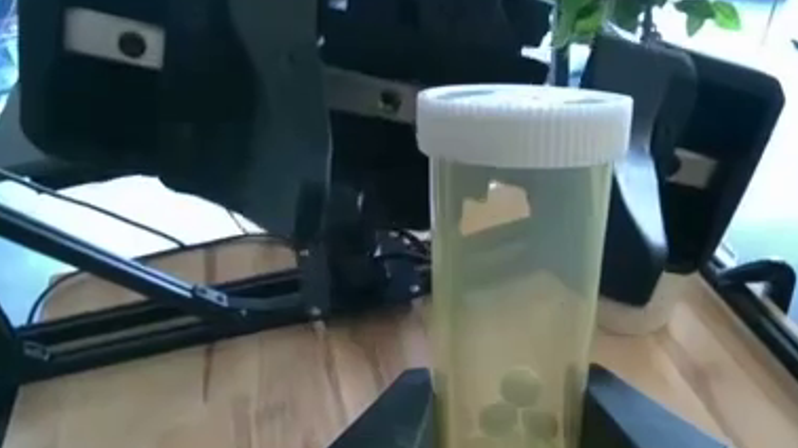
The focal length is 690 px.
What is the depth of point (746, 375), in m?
0.648
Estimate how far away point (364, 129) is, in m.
0.172
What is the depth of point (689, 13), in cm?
51.1
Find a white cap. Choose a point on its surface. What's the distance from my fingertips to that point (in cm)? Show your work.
Where the fingertips would meet: pixel (509, 394), depth: about 10.9 cm
White cap: pixel (492, 125), depth: about 7.9 cm
Ahead = object depth - fingertip depth = 7.9 - 10.9 = -3.0 cm
Right of the fingertips: about -0.5 cm
Down from the fingertips: about -3.6 cm
Straight-line distance = sqrt(ahead^2 + right^2 + down^2) = sqrt((-3.0)^2 + (-0.5)^2 + (-3.6)^2) = 4.7 cm
